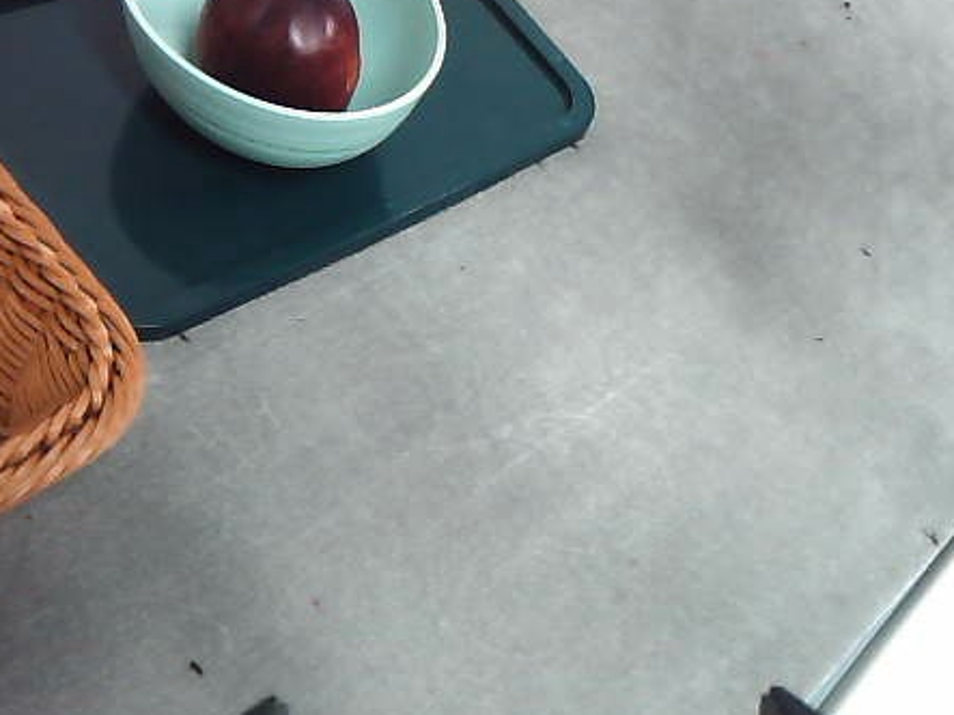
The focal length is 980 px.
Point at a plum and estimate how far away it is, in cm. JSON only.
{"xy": [278, 35], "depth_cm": 35.4}
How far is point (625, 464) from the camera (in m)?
0.402
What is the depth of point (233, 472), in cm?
34.1
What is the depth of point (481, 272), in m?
0.416
